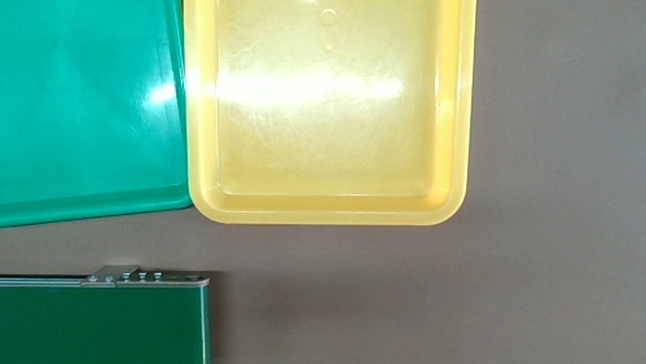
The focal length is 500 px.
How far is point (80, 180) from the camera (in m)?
0.505
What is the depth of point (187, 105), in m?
0.471
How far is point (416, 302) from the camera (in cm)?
52.5
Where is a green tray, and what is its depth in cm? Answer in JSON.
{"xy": [44, 8], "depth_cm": 47.9}
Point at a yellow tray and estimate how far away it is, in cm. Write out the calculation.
Pixel: (329, 14)
Edge pixels: (187, 64), (471, 64)
Apparent span = 471 - 187 = 284 px
Physical span: about 26.4 cm
Depth = focal length * physical span / apparent span = 500 * 26.4 / 284 = 46.5 cm
